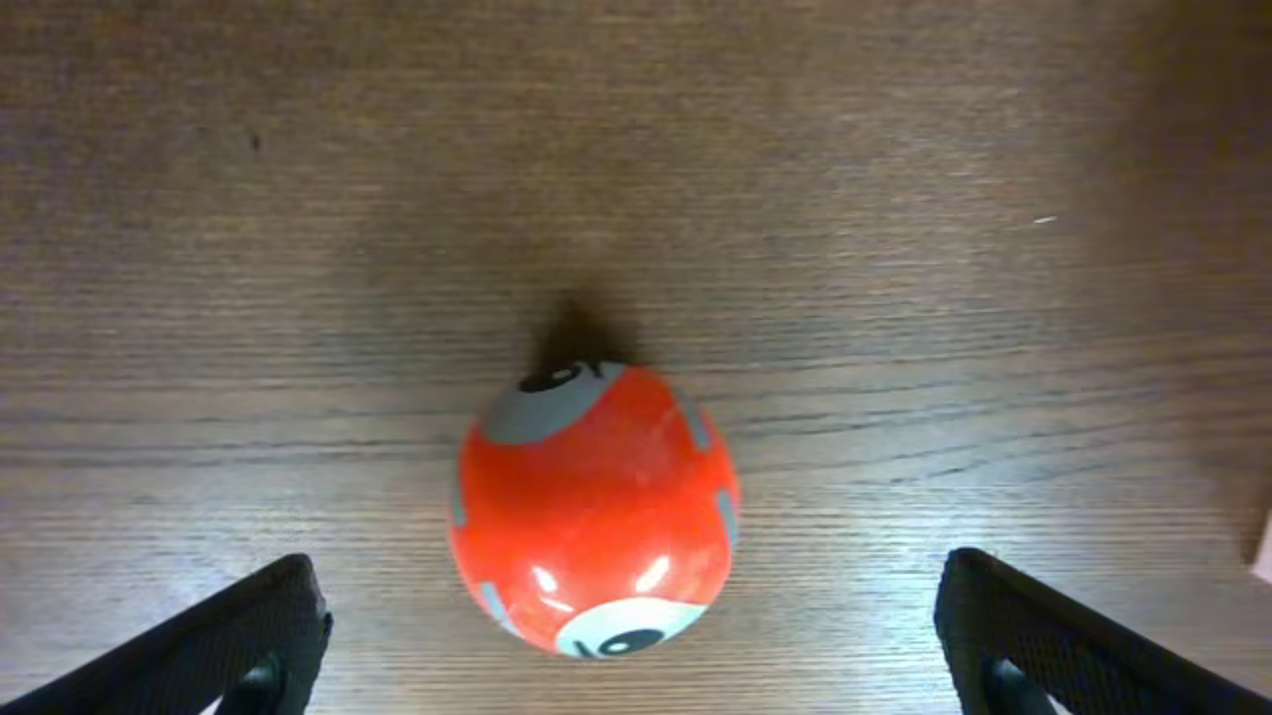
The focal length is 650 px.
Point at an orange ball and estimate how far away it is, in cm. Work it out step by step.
Pixel: (599, 497)
Opposite edges: (572, 656), (619, 364)
Span in the image = √((619 - 572)² + (656 - 364)²) = 296 px
Actual span ≈ 5.4 cm
Depth = focal length × actual span / span in the image = 650 × 5.4 / 296 = 11.9 cm
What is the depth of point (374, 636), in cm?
17.9
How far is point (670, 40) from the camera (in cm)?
14.2
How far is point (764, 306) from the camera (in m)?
0.159
